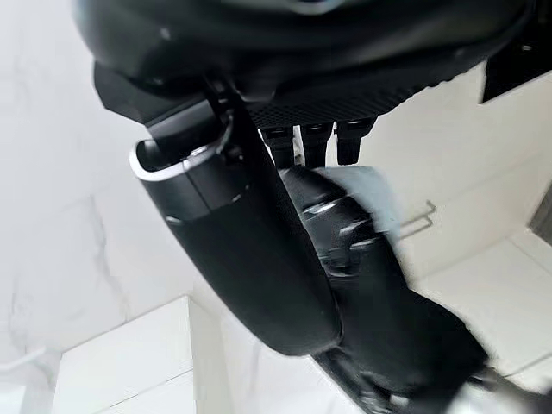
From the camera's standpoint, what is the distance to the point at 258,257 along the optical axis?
2.70 inches

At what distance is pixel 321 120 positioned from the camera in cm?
8.3

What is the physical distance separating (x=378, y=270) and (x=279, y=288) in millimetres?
60

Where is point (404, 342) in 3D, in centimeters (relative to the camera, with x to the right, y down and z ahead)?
(5.9, 5.8, 11.9)

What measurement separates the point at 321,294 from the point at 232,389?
1002 mm

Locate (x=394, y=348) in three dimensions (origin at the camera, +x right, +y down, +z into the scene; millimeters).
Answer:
(55, 61, 120)

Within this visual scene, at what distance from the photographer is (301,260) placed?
0.077m

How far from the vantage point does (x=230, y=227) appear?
0.207 feet

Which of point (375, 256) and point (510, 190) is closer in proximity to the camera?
point (375, 256)

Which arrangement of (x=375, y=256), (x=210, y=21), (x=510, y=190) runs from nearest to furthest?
(x=210, y=21)
(x=375, y=256)
(x=510, y=190)

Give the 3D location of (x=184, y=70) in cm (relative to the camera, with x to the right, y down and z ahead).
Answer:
(-1.8, -2.8, 5.0)

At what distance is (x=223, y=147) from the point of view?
2.24 inches

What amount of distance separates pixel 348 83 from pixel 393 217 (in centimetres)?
11.3

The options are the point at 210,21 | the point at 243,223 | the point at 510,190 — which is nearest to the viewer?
the point at 210,21

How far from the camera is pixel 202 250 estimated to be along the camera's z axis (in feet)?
0.218

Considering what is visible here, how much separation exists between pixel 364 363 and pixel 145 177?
0.427ft

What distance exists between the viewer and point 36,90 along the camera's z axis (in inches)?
23.45

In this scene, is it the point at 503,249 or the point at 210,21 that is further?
the point at 503,249

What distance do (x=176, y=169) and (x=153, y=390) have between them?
39.60 inches

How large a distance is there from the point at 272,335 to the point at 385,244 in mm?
66

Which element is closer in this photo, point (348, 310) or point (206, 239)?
point (206, 239)

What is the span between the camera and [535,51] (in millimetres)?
129

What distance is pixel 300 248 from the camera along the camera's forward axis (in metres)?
0.077
